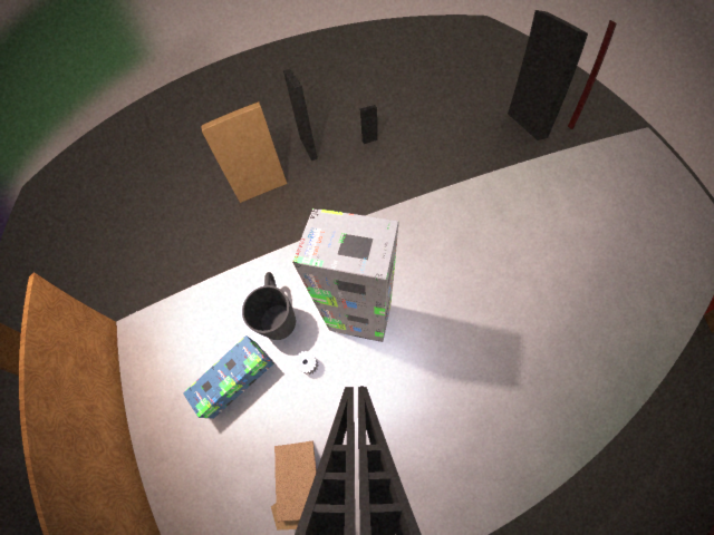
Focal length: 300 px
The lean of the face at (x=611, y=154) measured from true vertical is 90 degrees.
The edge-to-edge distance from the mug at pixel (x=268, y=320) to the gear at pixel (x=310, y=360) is 3.8 centimetres.
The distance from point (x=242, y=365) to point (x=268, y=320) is 9.7 centimetres.
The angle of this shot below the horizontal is 62 degrees.
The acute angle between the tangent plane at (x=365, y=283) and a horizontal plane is 90 degrees.
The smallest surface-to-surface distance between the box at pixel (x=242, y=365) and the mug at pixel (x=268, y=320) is 1.2 centimetres.
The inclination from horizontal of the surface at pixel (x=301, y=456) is 30 degrees.
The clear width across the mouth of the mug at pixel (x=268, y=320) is 6.9 centimetres.
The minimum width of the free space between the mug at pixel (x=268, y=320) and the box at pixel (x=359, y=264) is 5.0 centimetres.
